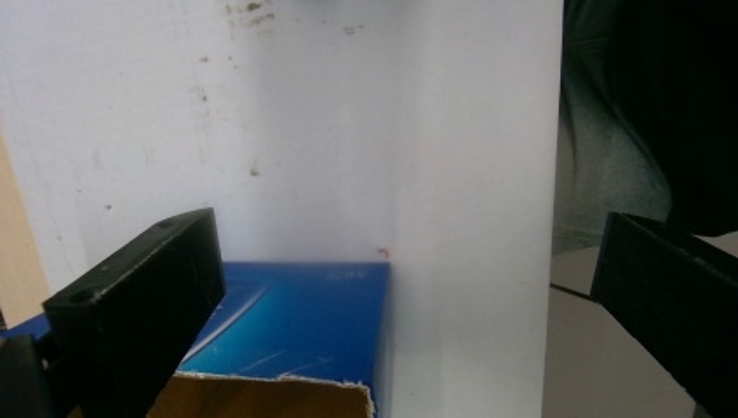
How far is the box seen at (296, 328) from where the picture was taken? Measure in cm. A rough figure will do.
Answer: About 24 cm.
Estimate the distance that separates the box seen at (296, 328) and pixel (536, 385). Measure in cm. A rough figure will do.
Answer: Straight line: 26 cm.
What's the distance to pixel (681, 136) from the camera position? Measure in cm. A rough figure will do.
Answer: It's roughly 34 cm from the lens.
I want to know how far pixel (357, 162) is from the camera. Measure in cm. A rough figure will do.
Answer: Pixel (357, 162) sits about 33 cm away.
